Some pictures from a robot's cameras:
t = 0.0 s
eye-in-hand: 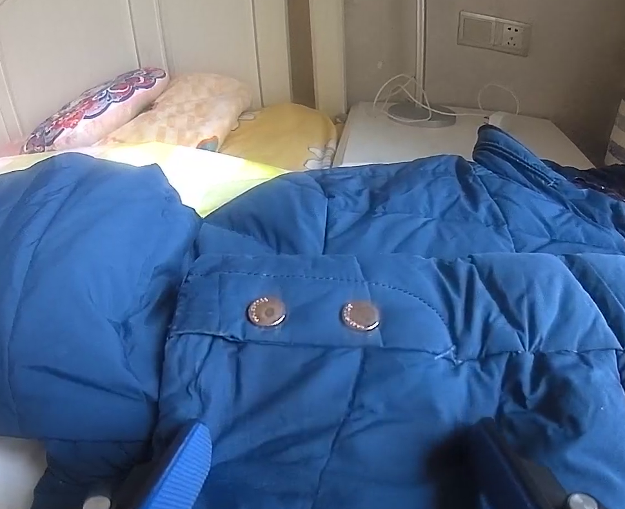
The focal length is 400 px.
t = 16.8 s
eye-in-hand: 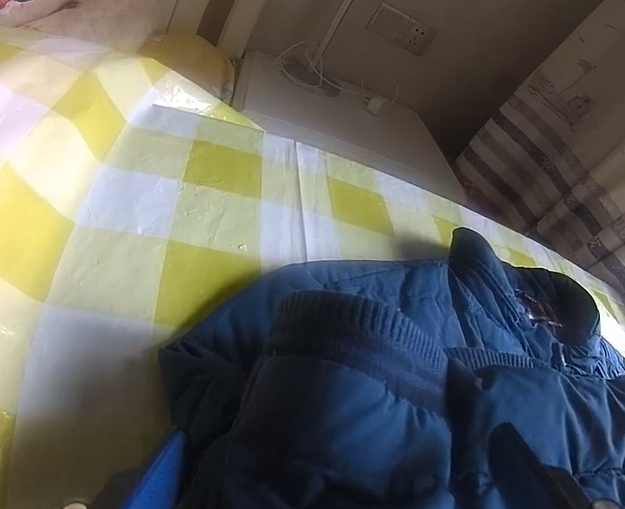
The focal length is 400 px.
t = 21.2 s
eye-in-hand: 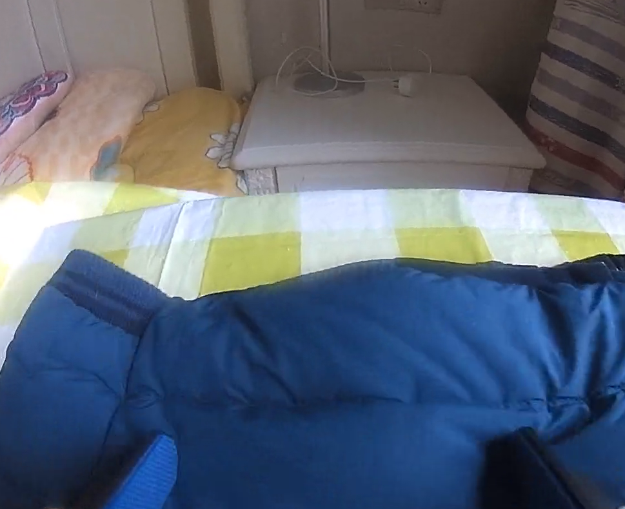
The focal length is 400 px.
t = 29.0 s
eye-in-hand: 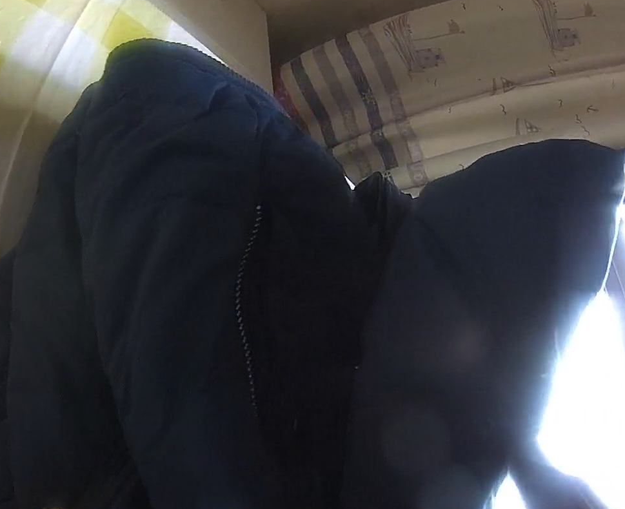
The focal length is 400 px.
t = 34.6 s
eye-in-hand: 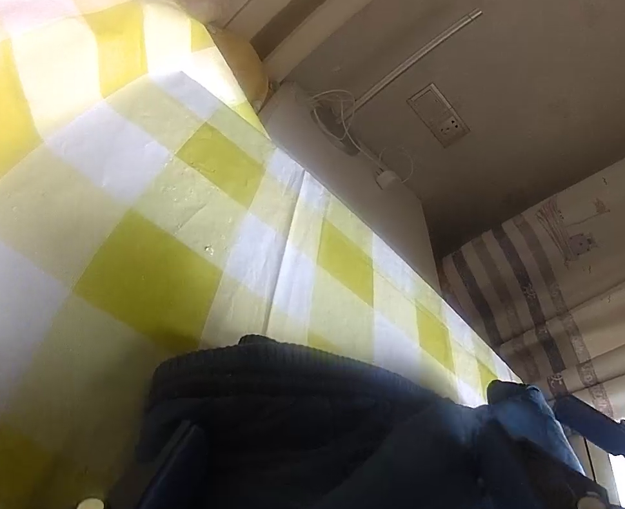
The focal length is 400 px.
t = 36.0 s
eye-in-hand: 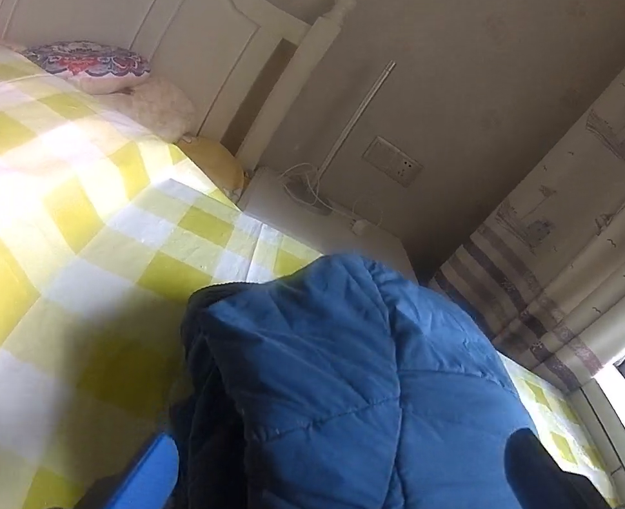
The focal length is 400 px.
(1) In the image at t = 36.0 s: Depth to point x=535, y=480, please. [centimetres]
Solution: In camera coordinates, point x=535, y=480 has a depth of 7.8cm.
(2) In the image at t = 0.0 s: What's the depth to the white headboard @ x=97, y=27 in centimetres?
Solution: The distance from the camera to the white headboard @ x=97, y=27 comes out to 83.8cm.
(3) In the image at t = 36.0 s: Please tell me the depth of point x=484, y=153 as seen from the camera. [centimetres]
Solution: From where the picture was taken, point x=484, y=153 is about 120.6cm away.
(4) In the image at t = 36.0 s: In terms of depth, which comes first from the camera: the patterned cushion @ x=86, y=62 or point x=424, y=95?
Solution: Between point x=424, y=95 and the patterned cushion @ x=86, y=62, the nearer to the camera turns out to be the patterned cushion @ x=86, y=62.
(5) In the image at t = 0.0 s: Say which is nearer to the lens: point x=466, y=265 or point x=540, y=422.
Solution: When point x=466, y=265 and point x=540, y=422 are compared by distance to the camera, the closer is point x=540, y=422.
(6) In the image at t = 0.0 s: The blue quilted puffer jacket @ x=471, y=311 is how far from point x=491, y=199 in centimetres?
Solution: As the crow flies, point x=491, y=199 to the blue quilted puffer jacket @ x=471, y=311 is 11.3cm.
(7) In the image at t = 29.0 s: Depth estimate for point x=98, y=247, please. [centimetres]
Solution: Point x=98, y=247 is at a depth of 10.9cm.
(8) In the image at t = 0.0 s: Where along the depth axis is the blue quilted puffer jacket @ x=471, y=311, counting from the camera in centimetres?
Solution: The distance from the camera to the blue quilted puffer jacket @ x=471, y=311 is 13.0cm.
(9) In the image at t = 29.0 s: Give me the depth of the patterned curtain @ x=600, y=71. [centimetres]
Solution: The patterned curtain @ x=600, y=71 sits 65.8cm from the camera.
